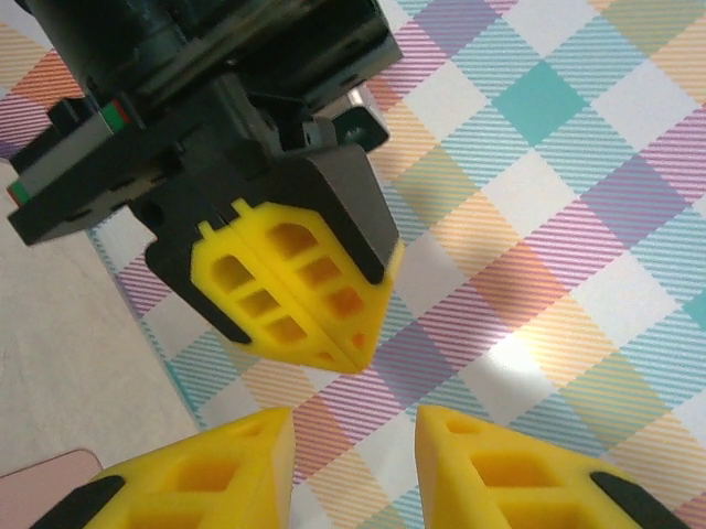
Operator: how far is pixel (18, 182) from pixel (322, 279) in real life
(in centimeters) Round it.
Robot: 8cm
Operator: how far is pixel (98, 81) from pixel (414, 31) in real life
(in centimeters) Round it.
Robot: 63cm
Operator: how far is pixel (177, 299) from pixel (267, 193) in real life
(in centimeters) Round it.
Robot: 64cm
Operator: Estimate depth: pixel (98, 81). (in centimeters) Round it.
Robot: 10cm
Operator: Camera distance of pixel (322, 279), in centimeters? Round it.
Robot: 11cm
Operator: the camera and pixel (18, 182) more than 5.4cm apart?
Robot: Yep
